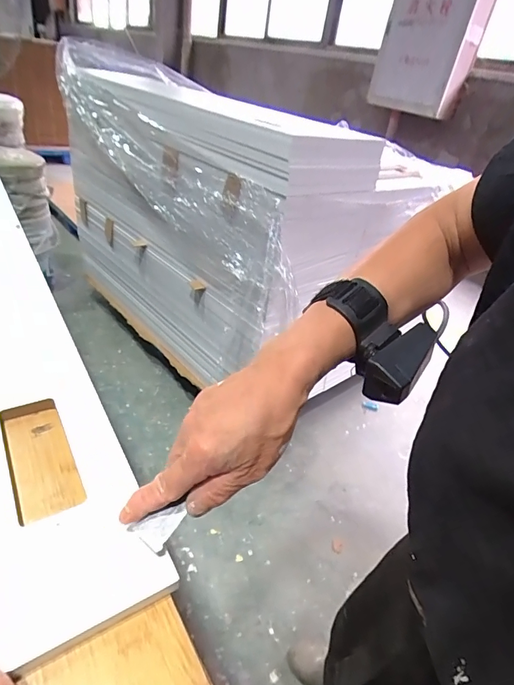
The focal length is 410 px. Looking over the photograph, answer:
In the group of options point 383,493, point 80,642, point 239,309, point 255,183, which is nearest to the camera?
point 80,642

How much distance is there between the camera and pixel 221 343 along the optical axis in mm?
1190

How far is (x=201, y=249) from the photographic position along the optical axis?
1.110 metres

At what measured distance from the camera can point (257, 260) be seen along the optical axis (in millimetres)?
1039

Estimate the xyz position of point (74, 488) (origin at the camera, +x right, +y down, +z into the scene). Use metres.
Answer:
(-0.144, 0.115, 0.327)

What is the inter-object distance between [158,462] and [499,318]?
1171 millimetres

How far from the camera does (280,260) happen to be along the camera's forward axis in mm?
944

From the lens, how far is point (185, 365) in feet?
4.674

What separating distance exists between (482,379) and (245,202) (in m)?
0.872

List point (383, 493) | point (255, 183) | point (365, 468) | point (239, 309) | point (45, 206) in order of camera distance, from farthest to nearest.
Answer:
point (45, 206)
point (365, 468)
point (383, 493)
point (239, 309)
point (255, 183)

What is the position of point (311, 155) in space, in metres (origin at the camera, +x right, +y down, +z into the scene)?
(0.122, -0.417, 0.919)

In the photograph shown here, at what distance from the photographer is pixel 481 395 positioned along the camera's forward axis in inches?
7.88

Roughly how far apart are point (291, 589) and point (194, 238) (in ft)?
3.157

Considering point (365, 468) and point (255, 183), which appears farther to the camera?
point (365, 468)

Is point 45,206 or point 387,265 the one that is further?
point 45,206

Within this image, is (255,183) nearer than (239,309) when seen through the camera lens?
Yes

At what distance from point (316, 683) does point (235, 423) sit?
89.3 centimetres

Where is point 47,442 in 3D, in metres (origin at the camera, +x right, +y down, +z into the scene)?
(-0.183, 0.088, 0.361)

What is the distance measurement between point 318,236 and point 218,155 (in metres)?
0.323

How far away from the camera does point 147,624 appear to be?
25.5 cm

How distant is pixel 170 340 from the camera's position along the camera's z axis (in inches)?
57.12

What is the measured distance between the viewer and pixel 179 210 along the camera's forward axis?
1.167 meters

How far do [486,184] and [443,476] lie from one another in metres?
0.209
